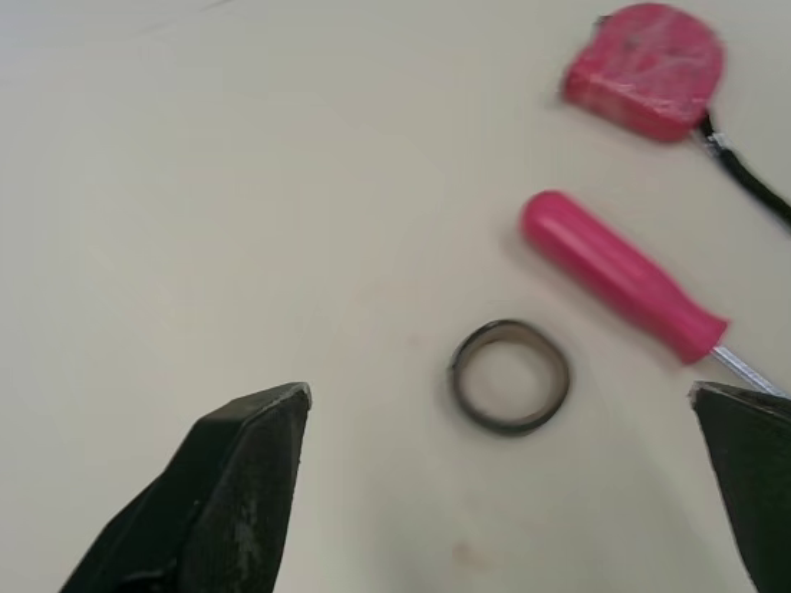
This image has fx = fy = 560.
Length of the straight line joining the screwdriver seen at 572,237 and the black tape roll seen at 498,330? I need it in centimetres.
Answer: 4.3
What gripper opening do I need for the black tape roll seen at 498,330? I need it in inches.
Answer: 1.6
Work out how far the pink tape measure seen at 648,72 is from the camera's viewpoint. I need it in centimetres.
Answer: 23.5
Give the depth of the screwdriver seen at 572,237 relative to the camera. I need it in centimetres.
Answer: 20.6
